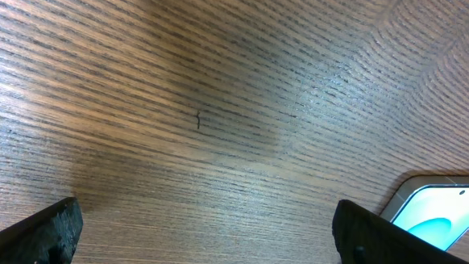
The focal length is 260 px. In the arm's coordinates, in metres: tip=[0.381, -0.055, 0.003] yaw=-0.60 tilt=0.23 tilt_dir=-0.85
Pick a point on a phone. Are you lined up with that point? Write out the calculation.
Phone: pixel (426, 210)
Where the gripper would land: (201, 184)
Offset right in the picture ~ 0.125 m
Offset up in the picture ~ -0.038 m
Picture right, in the arm's axes = (cos(yaw), sin(yaw)) = (cos(-0.60), sin(-0.60)) = (0.825, -0.565)
Picture up, in the arm's axes = (-sin(yaw), cos(yaw)) = (0.565, 0.825)
Move = offset right * picture right + offset up * picture up = 0.125 * (0.825, -0.565) + (-0.038) * (0.565, 0.825) = (0.082, -0.102) m
Target = tip + move = (0.381, -0.055) + (0.082, -0.102) = (0.463, -0.157) m
Distance to move = sqrt(0.082**2 + (-0.102)**2) = 0.131 m
Lined up (within 0.02 m)? 0.131 >= 0.02, so no
